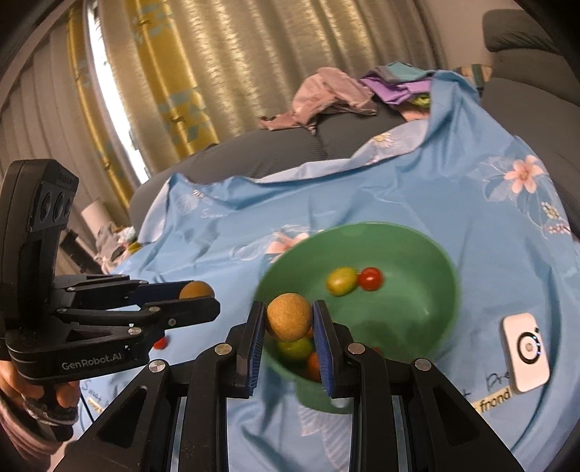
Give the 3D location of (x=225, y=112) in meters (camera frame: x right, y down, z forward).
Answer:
(-0.307, -0.662, 0.903)

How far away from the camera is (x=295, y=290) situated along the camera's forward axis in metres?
0.28

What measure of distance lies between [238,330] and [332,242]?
0.21m

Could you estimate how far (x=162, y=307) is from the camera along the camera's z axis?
0.11 metres

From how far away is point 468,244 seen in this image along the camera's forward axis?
27.3 cm

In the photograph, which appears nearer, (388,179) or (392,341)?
(392,341)

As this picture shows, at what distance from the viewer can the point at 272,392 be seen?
19.4 cm

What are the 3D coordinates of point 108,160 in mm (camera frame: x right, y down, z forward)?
(-1038, -509, 898)

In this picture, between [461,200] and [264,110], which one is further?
[264,110]

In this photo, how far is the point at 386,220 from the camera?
38.7 cm

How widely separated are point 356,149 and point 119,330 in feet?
2.08

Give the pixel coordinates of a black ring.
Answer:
(526, 350)

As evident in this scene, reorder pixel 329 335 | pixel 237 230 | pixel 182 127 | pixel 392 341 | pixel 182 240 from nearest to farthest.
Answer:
pixel 329 335 < pixel 392 341 < pixel 237 230 < pixel 182 240 < pixel 182 127

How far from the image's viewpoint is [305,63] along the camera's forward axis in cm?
80.7

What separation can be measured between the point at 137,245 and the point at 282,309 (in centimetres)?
89.0

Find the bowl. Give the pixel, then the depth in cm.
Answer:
(417, 261), 22.7 cm

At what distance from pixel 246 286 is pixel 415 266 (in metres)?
0.26

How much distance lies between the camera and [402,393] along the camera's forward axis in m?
0.06

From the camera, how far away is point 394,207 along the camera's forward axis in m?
0.41
